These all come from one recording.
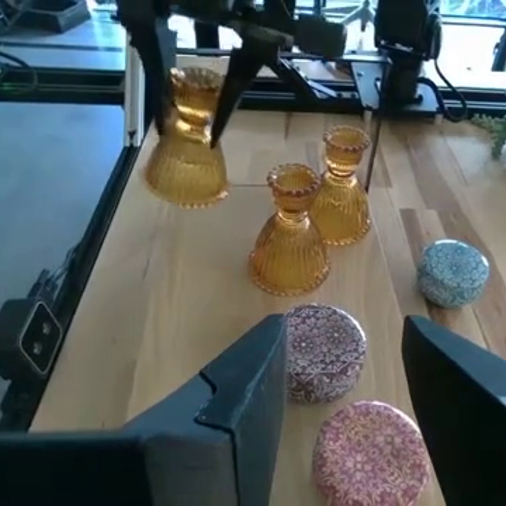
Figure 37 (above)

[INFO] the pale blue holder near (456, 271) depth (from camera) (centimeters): 40.7
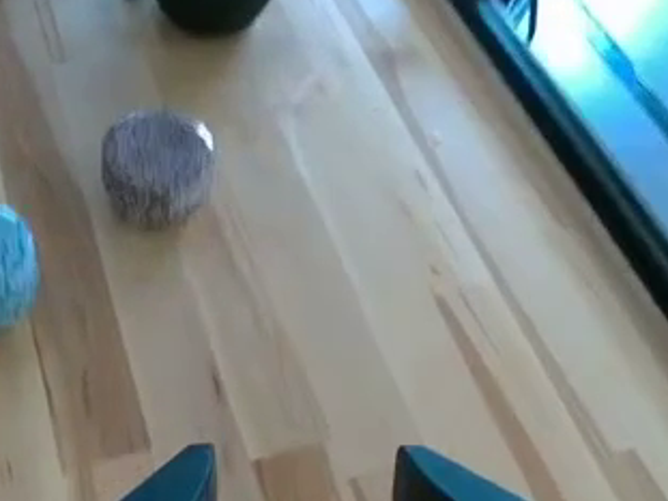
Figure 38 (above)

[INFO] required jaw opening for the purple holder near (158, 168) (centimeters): 6.1
